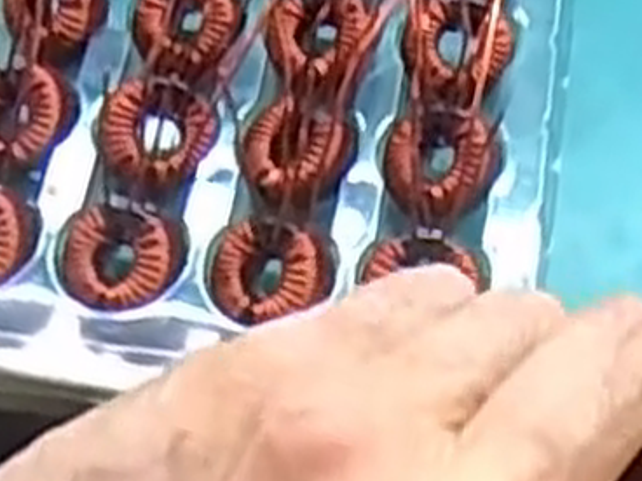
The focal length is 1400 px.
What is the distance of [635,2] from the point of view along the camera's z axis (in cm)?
36.7

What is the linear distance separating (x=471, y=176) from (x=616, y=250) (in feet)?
0.135

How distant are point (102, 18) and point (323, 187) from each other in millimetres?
76

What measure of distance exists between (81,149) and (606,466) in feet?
0.613

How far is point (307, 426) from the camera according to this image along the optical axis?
0.177 m

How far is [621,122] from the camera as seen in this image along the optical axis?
348 millimetres

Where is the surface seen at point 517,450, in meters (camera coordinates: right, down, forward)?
(0.025, 0.026, 0.176)

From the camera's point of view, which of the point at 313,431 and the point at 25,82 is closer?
the point at 313,431

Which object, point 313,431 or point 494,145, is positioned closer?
point 313,431

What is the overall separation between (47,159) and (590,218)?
12.9 centimetres

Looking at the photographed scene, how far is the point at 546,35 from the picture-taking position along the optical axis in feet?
1.176

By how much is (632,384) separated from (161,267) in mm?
150

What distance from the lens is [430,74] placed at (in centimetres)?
33.6

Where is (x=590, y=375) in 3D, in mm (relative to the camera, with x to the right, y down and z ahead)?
(36, 18, 186)

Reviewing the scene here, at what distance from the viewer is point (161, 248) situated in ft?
1.036

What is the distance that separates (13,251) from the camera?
12.51 inches

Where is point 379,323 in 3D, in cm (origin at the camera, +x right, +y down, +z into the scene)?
(0.8, 1.2, 20.1)

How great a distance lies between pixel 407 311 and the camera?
0.670ft

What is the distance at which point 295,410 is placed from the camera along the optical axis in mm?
178

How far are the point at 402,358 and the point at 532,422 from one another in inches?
0.86
